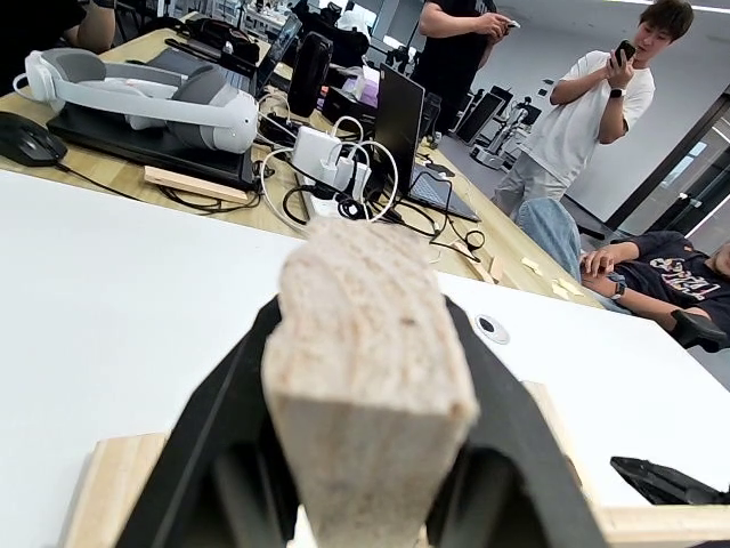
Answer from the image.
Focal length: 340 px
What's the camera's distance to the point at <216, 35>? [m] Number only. 1.293
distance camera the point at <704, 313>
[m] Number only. 1.088
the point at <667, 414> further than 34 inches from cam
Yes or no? No
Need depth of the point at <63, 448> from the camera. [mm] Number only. 218
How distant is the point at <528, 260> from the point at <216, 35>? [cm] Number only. 136.5
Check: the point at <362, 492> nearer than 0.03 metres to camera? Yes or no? No
